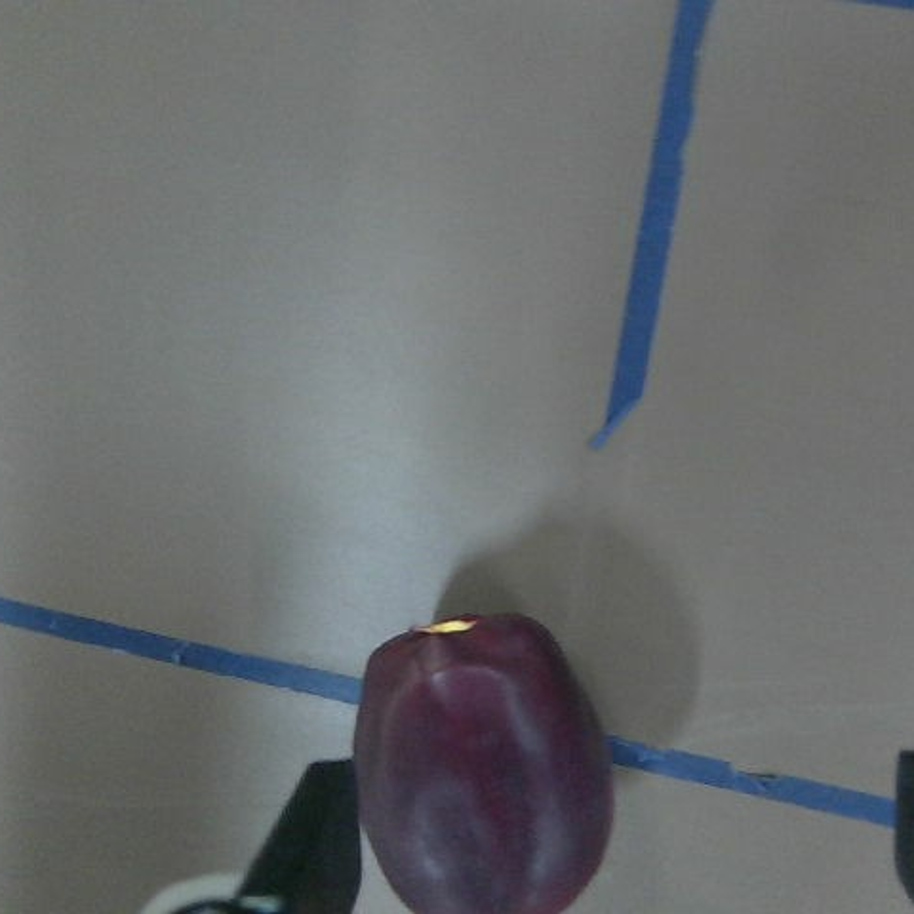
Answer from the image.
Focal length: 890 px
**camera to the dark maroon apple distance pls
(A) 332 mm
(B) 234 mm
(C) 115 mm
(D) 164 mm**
(B)

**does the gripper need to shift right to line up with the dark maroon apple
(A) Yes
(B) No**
(B)

